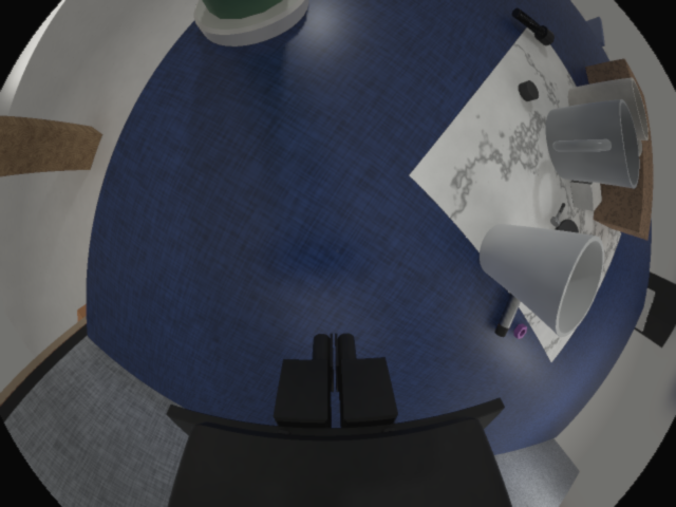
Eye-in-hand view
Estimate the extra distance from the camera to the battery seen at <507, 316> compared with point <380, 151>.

Something like 42 mm.

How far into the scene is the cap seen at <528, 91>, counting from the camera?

I'd estimate 127 mm.

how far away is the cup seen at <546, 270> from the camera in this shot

99 mm from the camera.

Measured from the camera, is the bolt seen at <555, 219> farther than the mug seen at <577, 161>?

Yes

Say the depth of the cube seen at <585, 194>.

152 mm.

